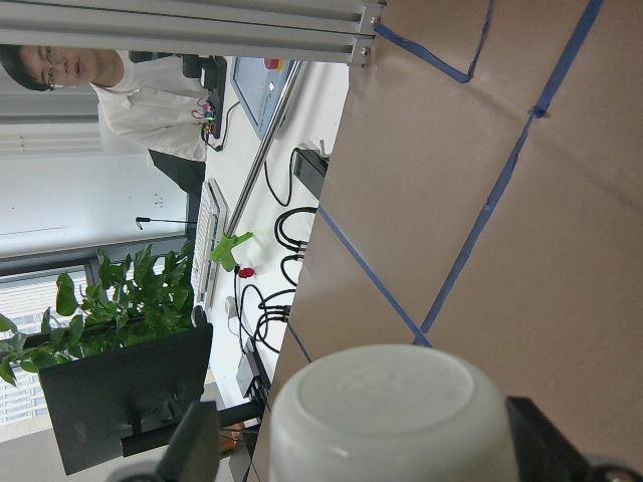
From where this photo was taken, how far away is the spot at pixel 274,193? 92.8 cm
Could you estimate how far the spot at pixel 556,167 is from the camera? 33.9 cm
Is the spot at pixel 273,448 more distant from the camera than 5.6 cm? Answer yes or no. Yes
For this image, determine the depth of the spot at pixel 74,20. 34.9 cm
How far is the spot at pixel 551,205 from where the picture was taken? 34.7 cm
How far apart, point to point, are the spot at pixel 618,402 and the spot at pixel 273,448? 29.0 cm
